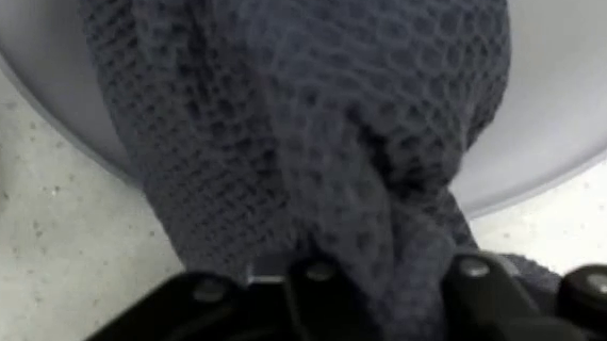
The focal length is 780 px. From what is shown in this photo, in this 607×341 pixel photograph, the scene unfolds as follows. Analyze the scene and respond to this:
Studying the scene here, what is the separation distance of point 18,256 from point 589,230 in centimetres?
22.3

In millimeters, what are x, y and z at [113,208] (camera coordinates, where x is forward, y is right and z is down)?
(277, -69, 14)

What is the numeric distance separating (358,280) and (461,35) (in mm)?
48

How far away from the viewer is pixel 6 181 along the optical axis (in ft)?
0.864

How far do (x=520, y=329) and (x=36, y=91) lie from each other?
177 mm

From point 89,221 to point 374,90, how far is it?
0.174 m

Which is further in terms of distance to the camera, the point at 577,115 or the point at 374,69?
the point at 577,115

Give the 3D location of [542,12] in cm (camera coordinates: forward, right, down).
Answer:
(26.5, 7.7, -5.2)

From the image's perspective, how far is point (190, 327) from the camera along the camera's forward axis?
0.111 meters

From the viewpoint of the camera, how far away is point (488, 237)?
31.7 cm

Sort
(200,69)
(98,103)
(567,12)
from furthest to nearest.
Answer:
(567,12) > (98,103) > (200,69)

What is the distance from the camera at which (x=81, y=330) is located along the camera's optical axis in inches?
11.97

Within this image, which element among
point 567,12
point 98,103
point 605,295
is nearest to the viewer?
point 605,295

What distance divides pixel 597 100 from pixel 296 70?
0.607 ft

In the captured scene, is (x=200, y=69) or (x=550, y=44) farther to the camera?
(x=550, y=44)

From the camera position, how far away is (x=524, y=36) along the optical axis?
268 mm

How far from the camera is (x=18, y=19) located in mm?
224

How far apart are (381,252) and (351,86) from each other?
2.8 centimetres

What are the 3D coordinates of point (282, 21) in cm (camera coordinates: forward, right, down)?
(13.5, -0.4, -2.6)

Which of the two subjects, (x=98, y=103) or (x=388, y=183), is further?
(x=98, y=103)

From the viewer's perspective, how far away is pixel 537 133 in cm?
28.8

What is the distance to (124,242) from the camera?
0.286m

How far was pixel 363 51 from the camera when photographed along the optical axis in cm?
13.5
